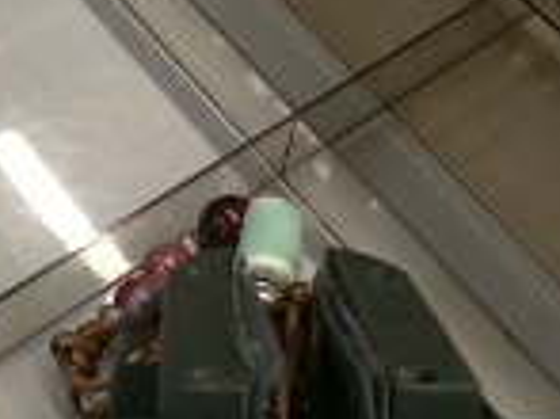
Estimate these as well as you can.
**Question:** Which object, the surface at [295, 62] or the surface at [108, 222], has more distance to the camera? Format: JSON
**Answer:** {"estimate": "surface at [295, 62]"}

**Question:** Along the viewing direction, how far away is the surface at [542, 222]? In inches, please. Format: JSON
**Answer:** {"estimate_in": 5.9}

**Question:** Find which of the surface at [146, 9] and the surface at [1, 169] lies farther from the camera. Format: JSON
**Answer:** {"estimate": "surface at [146, 9]"}

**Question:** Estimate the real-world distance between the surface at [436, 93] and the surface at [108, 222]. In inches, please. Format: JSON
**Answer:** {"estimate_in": 2.6}

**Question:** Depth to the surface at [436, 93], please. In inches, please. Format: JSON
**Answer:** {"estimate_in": 6.3}

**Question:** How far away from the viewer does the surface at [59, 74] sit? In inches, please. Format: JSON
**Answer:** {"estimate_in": 5.9}

